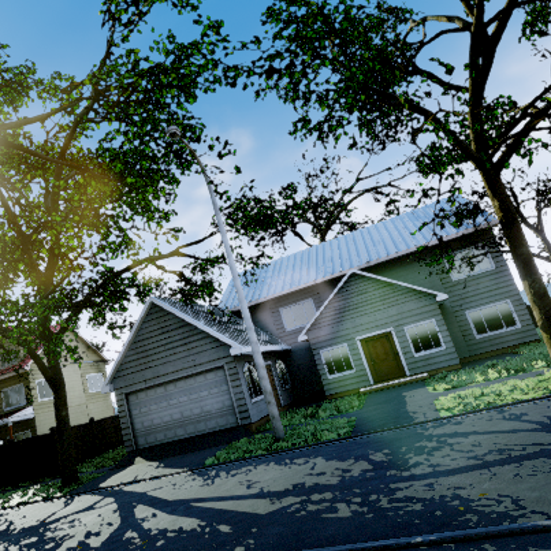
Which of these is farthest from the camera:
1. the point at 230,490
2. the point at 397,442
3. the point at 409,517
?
the point at 397,442

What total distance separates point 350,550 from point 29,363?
27.4 meters

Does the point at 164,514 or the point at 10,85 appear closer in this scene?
the point at 164,514

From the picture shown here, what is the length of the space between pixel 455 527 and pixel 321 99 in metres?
12.6

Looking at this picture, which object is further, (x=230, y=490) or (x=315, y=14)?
(x=230, y=490)

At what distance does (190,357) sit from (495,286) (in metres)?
15.3

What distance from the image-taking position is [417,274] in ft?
79.1

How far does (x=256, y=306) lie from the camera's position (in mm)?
26139

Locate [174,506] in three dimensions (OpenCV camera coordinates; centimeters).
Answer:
(-215, 483, 890)

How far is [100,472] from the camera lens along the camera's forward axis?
55.6 feet

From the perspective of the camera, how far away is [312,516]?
6455 millimetres

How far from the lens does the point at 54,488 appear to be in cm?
1548

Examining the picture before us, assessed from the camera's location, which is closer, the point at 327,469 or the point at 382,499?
the point at 382,499

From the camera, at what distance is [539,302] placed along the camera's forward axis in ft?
40.4

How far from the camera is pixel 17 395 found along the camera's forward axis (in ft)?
86.9

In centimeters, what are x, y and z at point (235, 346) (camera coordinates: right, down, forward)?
(-169, 286, 1745)

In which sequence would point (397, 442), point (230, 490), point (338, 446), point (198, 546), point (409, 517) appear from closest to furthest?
point (409, 517), point (198, 546), point (230, 490), point (397, 442), point (338, 446)

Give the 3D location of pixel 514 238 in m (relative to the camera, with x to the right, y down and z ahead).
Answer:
(6.23, -0.97, 12.65)

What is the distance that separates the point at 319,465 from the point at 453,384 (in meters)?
7.88

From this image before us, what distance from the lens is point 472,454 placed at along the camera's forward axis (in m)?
7.69

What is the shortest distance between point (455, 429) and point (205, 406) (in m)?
10.7

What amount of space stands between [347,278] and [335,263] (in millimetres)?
4168

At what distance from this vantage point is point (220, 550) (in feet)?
19.5
